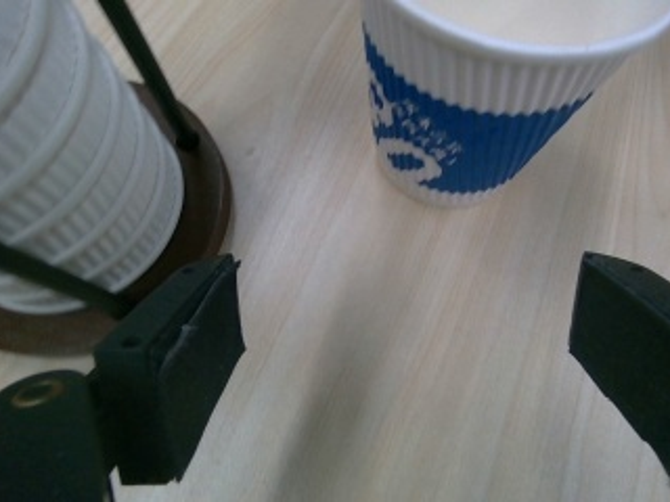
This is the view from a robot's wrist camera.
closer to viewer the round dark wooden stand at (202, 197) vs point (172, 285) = point (172, 285)
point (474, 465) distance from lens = 14.4cm
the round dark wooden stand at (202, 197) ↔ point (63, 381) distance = 10.6cm
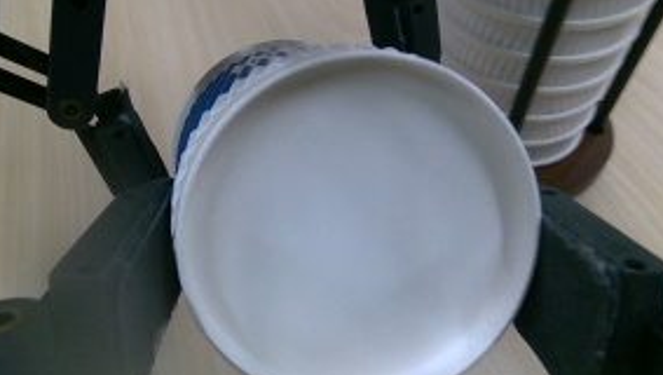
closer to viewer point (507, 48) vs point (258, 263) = point (258, 263)
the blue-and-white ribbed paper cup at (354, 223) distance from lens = 8.1cm
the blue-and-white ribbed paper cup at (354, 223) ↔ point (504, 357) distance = 15.0cm
